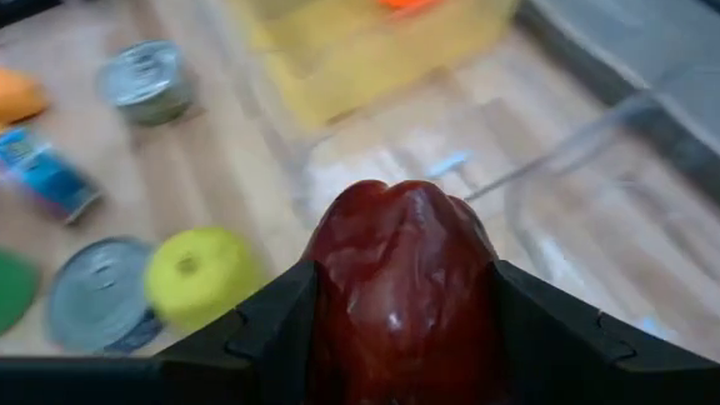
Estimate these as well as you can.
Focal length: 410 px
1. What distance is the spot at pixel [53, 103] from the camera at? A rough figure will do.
Roughly 0.45 m.
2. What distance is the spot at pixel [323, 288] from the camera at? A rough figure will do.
Roughly 0.09 m.
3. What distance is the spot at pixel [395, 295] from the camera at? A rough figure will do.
Roughly 0.09 m.
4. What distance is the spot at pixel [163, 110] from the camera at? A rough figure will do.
Roughly 0.40 m.
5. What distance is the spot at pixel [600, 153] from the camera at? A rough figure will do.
Roughly 0.34 m.
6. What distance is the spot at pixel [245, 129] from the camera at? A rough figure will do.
Roughly 0.40 m.
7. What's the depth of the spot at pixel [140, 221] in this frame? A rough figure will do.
0.36 m from the camera.
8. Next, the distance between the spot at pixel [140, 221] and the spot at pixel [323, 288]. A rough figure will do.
Straight line: 0.33 m.
